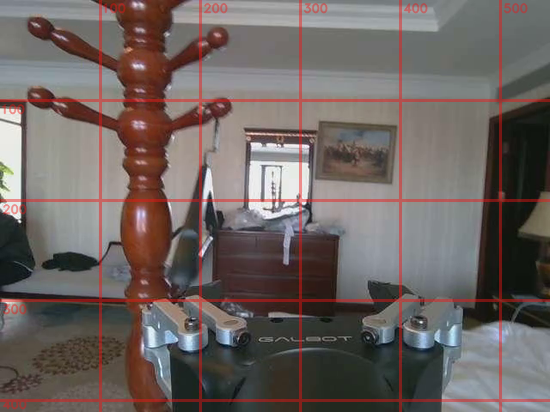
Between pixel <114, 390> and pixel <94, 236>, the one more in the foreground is pixel <114, 390>.
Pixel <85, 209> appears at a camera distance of 3.68 metres.
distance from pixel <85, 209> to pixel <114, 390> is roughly 2.25 metres
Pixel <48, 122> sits 3.65 metres from the camera.
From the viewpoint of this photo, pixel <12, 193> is 3.71 metres away.
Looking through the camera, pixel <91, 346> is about 2.62 metres away.
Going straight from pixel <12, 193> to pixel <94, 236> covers 1.04 metres.
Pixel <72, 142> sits 3.65 metres from the camera.
